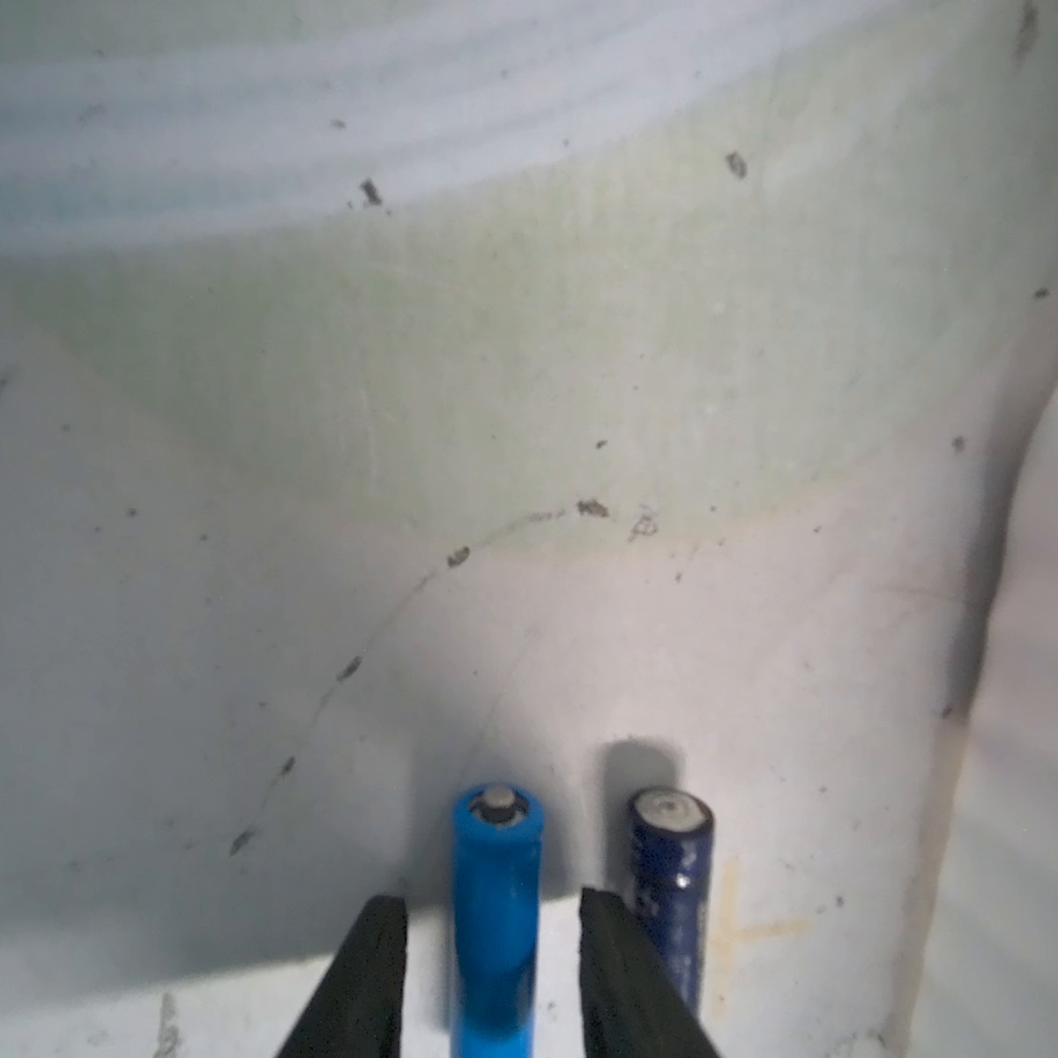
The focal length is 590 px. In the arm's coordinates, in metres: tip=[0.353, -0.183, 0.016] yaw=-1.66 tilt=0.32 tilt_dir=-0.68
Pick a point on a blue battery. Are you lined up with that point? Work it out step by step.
Blue battery: pixel (495, 817)
Going straight down, the gripper lands at: (494, 896)
Error right in the image ≈ 0.000 m
Error up in the image ≈ 0.016 m
Image right, in the arm's axes = (cos(yaw), sin(yaw)) = (cos(-1.66), sin(-1.66)) = (-0.089, -0.996)
Image up, in the arm's axes = (-sin(yaw), cos(yaw)) = (0.996, -0.089)
Move = error right × image right + error up × image up = 0.000 × (-0.089, -0.996) + 0.016 × (0.996, -0.089) = (0.016, -0.001) m
Goal = tip + move = (0.353, -0.183) + (0.016, -0.001) = (0.369, -0.184) m
Length of the move = √(0.016² + (-0.001)²) = 0.016 m
Lined up (within 0.02 m)? 0.016 < 0.02, so yes
